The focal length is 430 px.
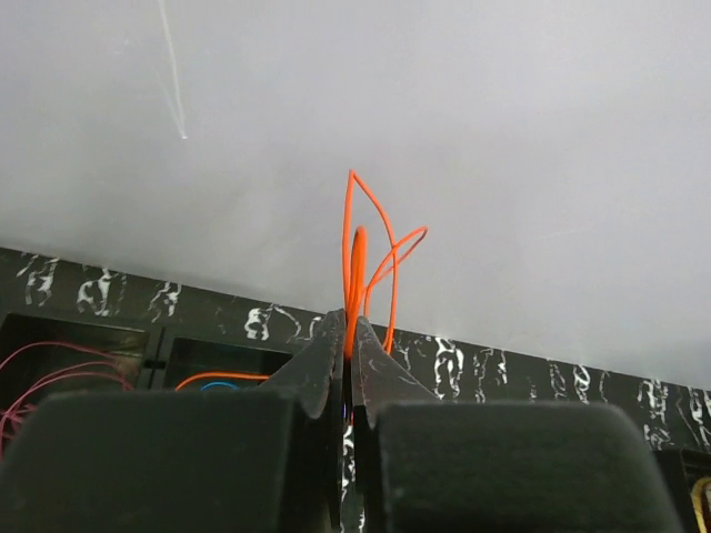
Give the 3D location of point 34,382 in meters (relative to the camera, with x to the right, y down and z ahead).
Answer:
(-0.281, 0.098, 0.374)

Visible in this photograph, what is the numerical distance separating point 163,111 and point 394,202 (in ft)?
0.521

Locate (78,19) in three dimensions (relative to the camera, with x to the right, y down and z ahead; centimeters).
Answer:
(-13.1, -11.8, 20.1)

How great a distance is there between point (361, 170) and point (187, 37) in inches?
4.89

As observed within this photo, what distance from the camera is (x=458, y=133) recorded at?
250 millimetres

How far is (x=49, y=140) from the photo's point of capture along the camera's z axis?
0.909 ft

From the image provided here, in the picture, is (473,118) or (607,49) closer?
(607,49)

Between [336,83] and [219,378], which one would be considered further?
[219,378]

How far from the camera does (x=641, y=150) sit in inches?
9.86

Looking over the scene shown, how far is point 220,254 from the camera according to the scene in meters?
0.400

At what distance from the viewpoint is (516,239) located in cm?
34.4

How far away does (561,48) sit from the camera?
0.198 meters

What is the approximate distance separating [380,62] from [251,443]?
0.700ft

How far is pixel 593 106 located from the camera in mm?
225

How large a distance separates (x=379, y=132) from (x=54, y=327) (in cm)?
30.5

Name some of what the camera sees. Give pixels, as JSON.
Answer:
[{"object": "orange cable", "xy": [358, 238]}, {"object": "red cable", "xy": [48, 381]}]

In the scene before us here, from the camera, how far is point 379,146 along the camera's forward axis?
0.263 metres

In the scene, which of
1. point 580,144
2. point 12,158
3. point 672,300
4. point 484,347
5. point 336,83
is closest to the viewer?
point 336,83
